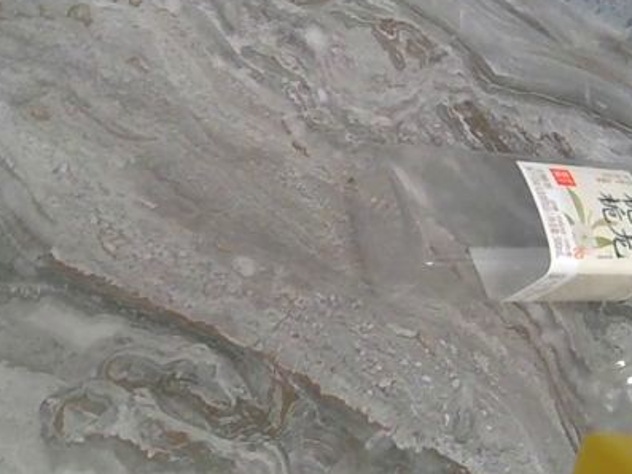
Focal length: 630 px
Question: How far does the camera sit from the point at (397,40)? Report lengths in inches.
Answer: 16.5 inches, roughly.

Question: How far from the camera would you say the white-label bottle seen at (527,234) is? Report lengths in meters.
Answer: I'd say 0.301 meters.

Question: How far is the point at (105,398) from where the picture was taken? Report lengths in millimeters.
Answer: Close to 234 millimeters.

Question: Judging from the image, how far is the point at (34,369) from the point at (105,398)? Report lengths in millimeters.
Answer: I get 29 millimeters.

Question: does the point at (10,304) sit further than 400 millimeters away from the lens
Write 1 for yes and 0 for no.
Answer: 0

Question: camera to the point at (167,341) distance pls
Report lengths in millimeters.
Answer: Somewhere near 256 millimeters.

